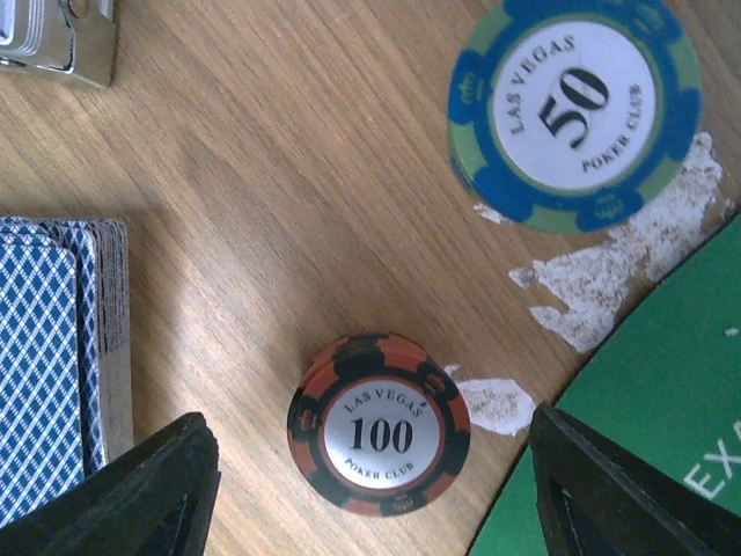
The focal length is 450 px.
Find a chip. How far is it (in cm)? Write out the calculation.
Pixel: (574, 107)
Opposite edges: (448, 116), (699, 116)
Apparent span = 699 - 448 = 251 px
True span ~ 4.0 cm
Distance from the camera = focal length * true span / apparent span = 450 * 4.0 / 251 = 7.2 cm
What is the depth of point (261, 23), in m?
0.11
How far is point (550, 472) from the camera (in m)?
0.09
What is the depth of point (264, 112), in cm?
11.3
